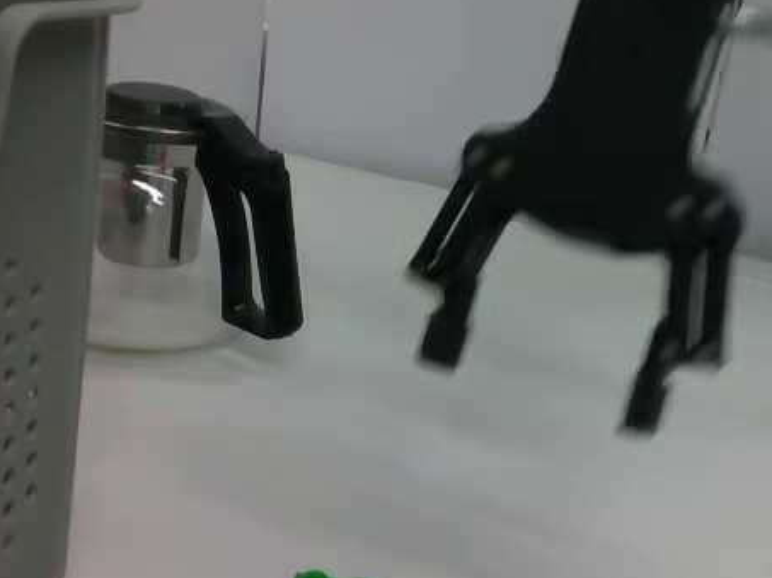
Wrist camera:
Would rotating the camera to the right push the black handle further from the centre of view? Yes.
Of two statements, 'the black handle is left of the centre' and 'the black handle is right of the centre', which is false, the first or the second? The second.
